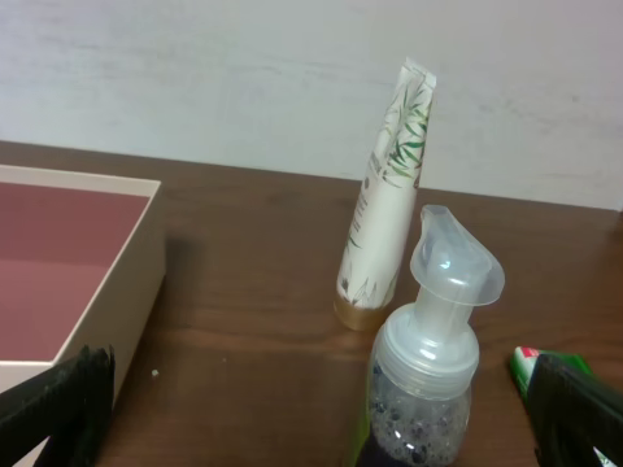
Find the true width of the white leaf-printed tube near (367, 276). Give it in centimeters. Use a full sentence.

In reality, the white leaf-printed tube near (367, 276) is 3.9 centimeters wide.

